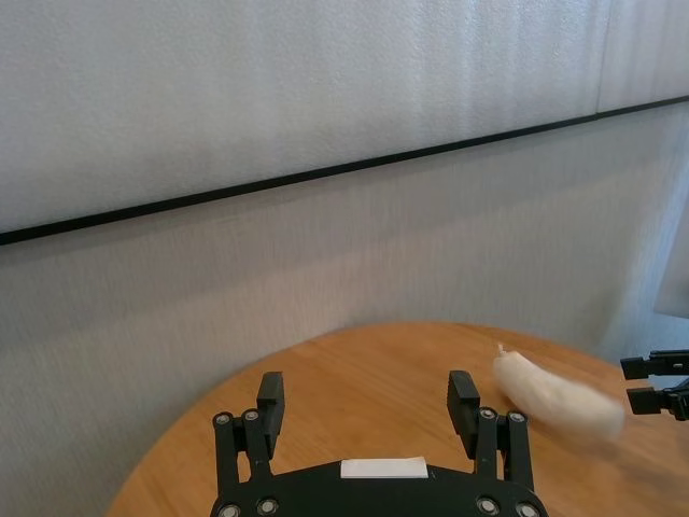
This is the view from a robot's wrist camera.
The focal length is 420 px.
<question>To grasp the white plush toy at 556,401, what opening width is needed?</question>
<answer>4.8cm</answer>
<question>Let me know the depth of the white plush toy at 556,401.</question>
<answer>41.3cm</answer>
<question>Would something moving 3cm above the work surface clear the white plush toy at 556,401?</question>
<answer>no</answer>
